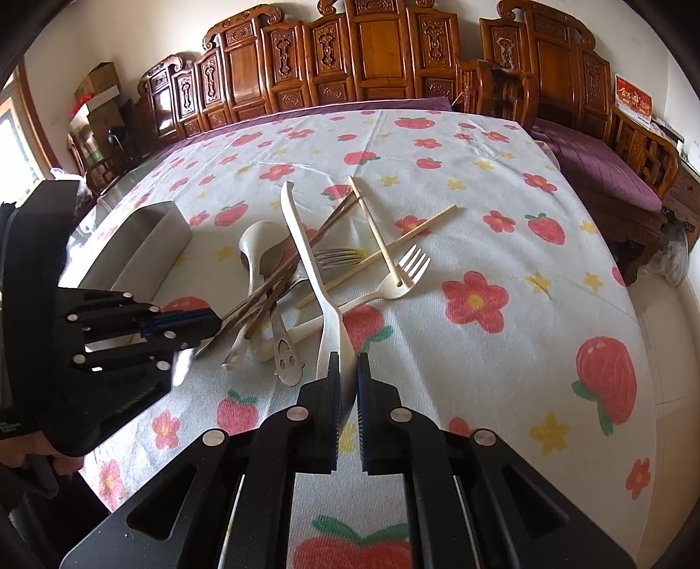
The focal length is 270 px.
Depth estimate for the spot at (x=502, y=286), please.
a. 67 mm b. 196 mm c. 115 mm
-> b.
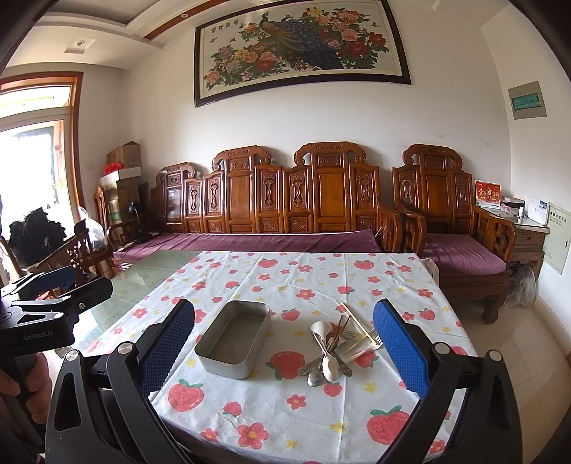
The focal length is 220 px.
Depth estimate for the spot at (x=333, y=147), please.
a. 2761 mm b. 1447 mm
-> b.
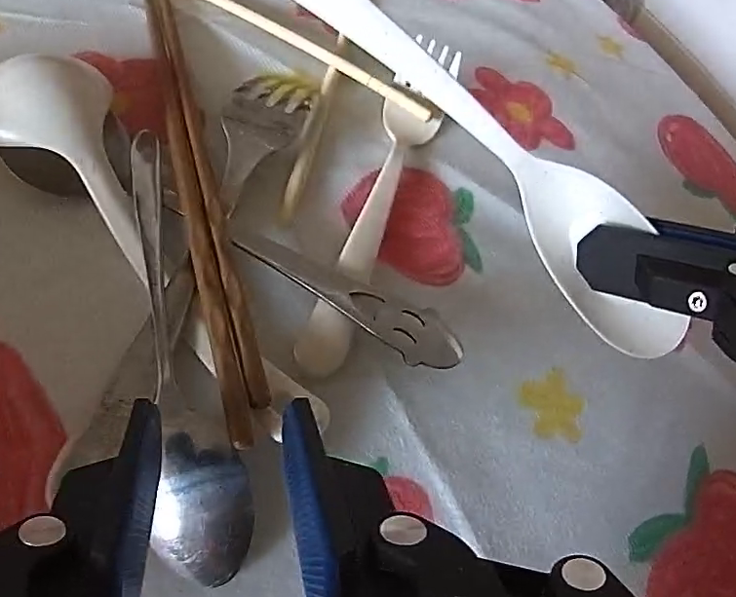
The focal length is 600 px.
Depth estimate for the spot at (x=436, y=33), please.
a. 279 mm b. 196 mm
-> a.
